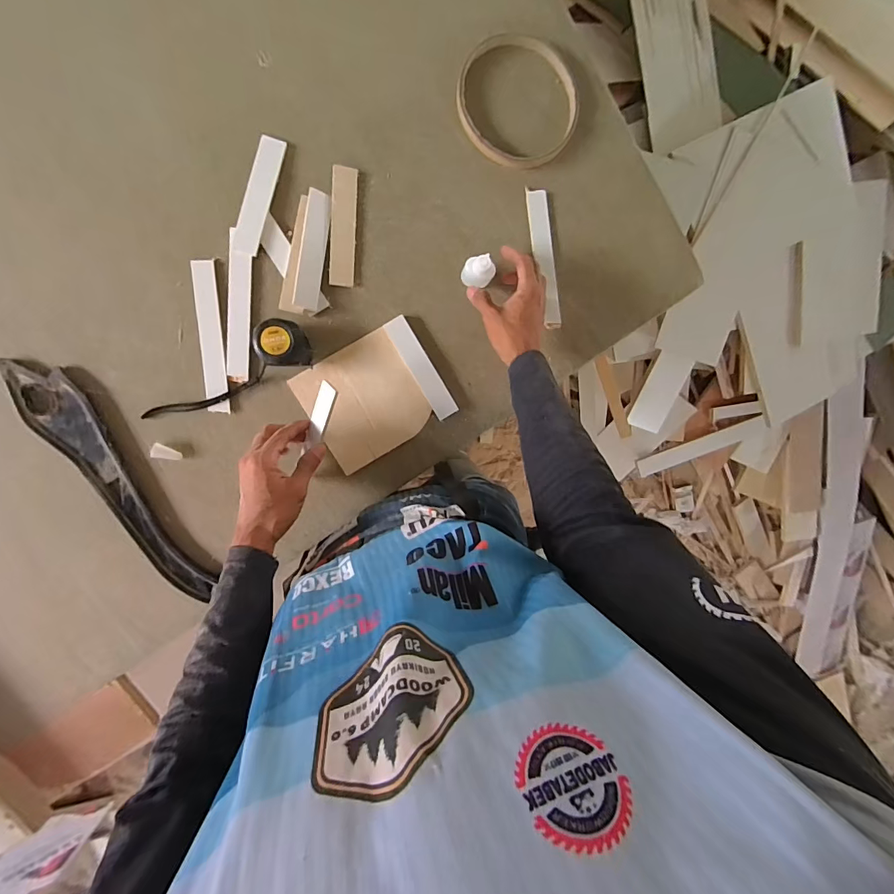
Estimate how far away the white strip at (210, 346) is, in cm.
55.3
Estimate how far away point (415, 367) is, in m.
0.583
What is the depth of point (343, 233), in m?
0.558
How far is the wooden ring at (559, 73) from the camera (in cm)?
57.9
